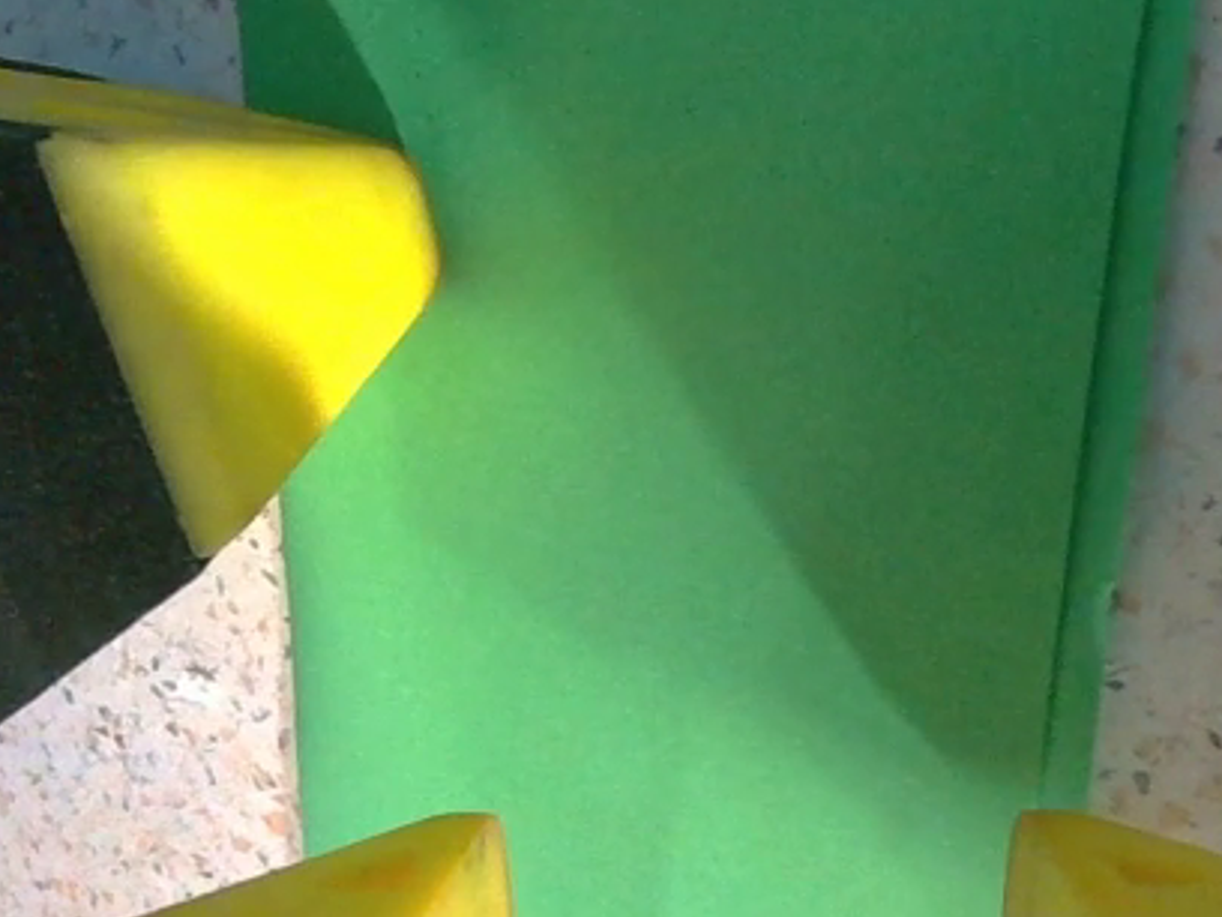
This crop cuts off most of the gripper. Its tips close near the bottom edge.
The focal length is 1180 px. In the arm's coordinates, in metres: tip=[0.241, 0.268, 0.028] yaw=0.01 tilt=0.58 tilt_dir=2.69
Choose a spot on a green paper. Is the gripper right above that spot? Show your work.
Green paper: at (705, 546)
Spot straight below the gripper: (856, 775)
Error right in the image ~ -0.016 m
Error up in the image ~ 0.019 m
Image right, in the arm's axes = (cos(yaw), sin(yaw)) = (cos(0.01), sin(0.01)) = (1.000, 0.010)
Image up, in the arm's axes = (-sin(yaw), cos(yaw)) = (-0.010, 1.000)
Move = error right * image right + error up * image up = -0.016 * (1.000, 0.010) + 0.019 * (-0.010, 1.000) = (-0.016, 0.019) m
Goal = tip + move = (0.241, 0.268) + (-0.016, 0.019) = (0.225, 0.287) m
Length of the move = sqrt((-0.016)**2 + 0.019**2) = 0.025 m
Lined up (within 0.02 m)? 0.025 >= 0.02, so no
